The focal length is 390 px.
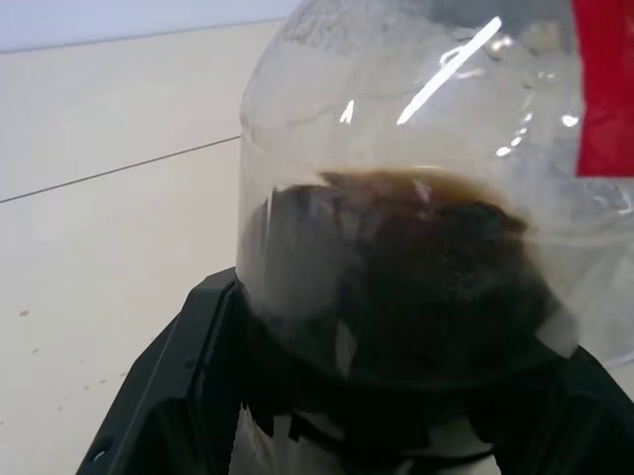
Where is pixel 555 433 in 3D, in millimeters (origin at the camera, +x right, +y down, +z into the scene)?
(41, 34, 67)

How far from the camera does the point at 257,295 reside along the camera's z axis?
0.077 m

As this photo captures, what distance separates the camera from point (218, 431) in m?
0.067

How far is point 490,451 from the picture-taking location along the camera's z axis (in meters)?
0.073

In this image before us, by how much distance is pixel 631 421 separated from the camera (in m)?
0.061

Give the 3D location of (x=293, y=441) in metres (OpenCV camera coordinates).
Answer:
(-0.004, 0.038, 0.073)

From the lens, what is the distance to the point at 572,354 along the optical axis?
7.4 centimetres

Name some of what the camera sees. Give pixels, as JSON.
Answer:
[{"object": "dark drink", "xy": [416, 277]}]

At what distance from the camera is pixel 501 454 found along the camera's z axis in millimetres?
73

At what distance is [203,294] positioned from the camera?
0.075 meters

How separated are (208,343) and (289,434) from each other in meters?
0.024

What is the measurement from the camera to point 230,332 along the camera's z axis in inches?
2.85
